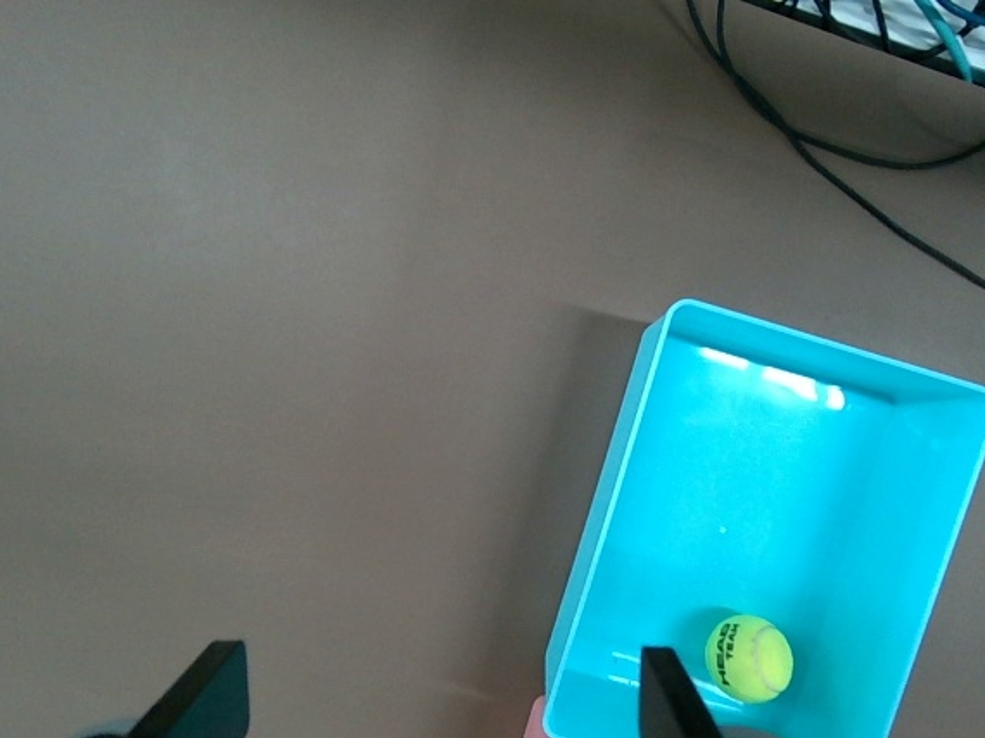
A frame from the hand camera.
- the tennis ball at (749, 655) aperture needed: 2.5 inches
- estimated depth of the tennis ball at (749, 655): 19.6 inches
- the blue bin at (790, 474) depth (from camera): 21.6 inches
